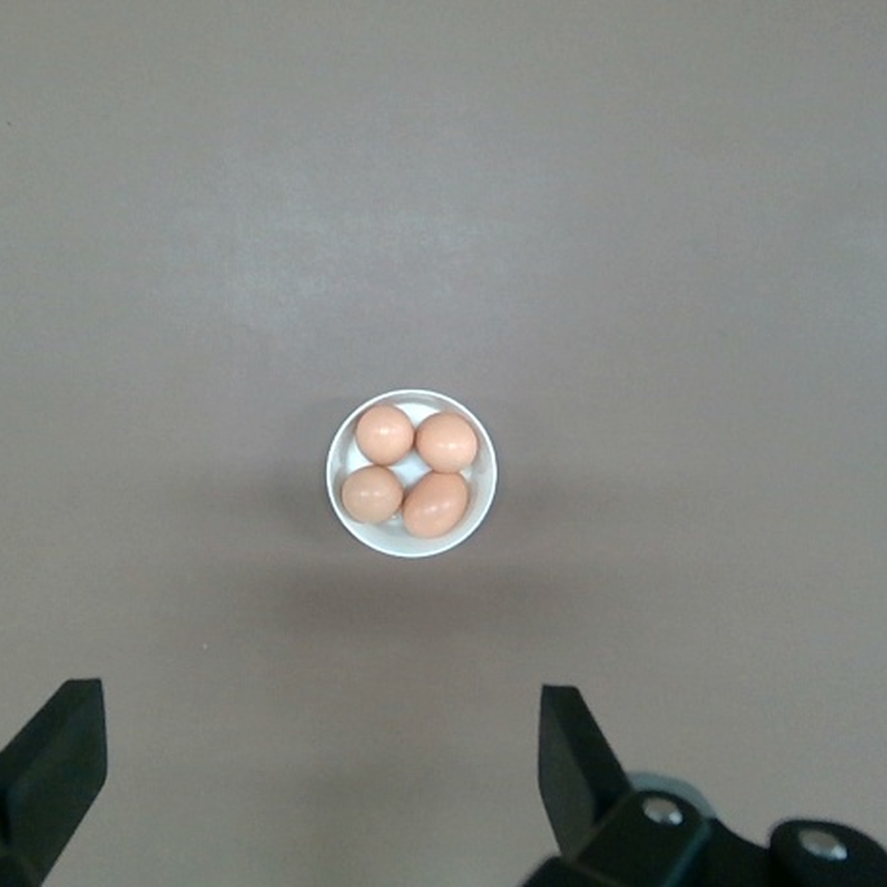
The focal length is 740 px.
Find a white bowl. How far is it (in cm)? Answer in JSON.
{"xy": [387, 538], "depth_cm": 52.7}
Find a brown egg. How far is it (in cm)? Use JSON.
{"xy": [434, 509], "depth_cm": 51.3}
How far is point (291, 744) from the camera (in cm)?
59.0
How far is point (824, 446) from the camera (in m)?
0.563
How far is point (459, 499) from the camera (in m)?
0.519
